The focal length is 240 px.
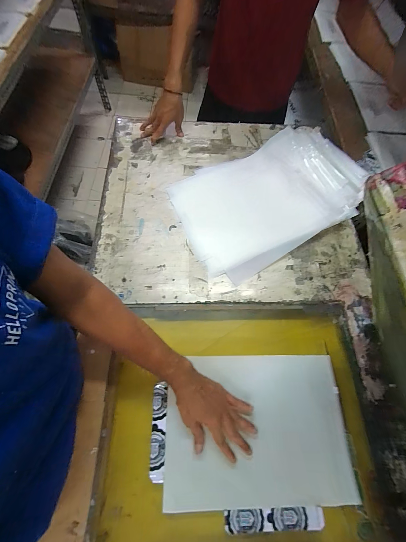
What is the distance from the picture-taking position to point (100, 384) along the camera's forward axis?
0.468m

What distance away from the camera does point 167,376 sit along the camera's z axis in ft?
1.308

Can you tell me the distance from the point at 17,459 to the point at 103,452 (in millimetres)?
250

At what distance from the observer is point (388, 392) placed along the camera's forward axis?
0.488 metres

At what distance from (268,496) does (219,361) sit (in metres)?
0.236

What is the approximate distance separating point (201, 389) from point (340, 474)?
0.965 feet

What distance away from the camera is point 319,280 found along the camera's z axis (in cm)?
59.0

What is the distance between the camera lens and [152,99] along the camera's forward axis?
6.526 feet

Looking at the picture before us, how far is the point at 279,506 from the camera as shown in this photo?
41.0cm

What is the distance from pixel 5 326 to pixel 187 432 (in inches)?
15.25

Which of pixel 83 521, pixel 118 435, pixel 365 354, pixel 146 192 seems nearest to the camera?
pixel 83 521

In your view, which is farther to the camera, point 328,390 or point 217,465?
point 328,390

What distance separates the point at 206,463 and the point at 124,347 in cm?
26.6

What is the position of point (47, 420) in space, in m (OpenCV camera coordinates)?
(-0.184, 0.176, 0.277)

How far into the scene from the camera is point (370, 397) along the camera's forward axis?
489 millimetres

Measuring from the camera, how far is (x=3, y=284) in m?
0.206

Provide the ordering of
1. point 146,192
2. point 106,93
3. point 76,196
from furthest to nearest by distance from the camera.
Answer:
point 106,93 → point 76,196 → point 146,192

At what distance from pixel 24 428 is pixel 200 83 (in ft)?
8.794

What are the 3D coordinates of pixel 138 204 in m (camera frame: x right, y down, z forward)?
(-0.181, -0.187, 0.656)

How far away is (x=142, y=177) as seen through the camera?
69.2 cm

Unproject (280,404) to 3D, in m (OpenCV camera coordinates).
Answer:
(0.159, 0.272, 0.480)

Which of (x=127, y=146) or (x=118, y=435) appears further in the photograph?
(x=127, y=146)

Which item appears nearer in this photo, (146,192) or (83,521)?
(83,521)
